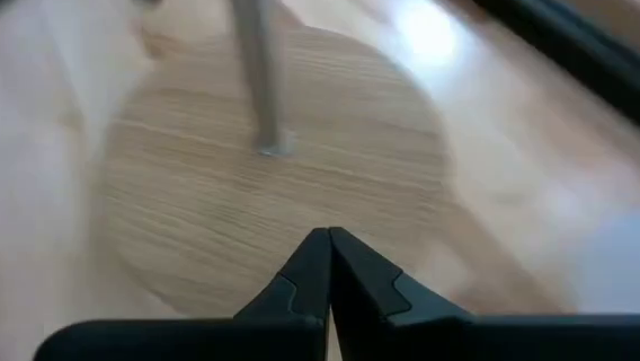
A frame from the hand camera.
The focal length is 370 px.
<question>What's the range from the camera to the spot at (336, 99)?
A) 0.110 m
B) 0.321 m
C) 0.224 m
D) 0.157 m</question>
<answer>D</answer>
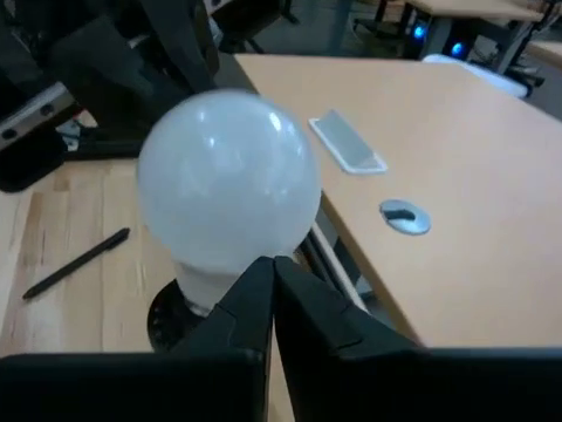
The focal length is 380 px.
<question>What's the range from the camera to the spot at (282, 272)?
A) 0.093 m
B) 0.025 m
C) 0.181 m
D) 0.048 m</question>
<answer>A</answer>
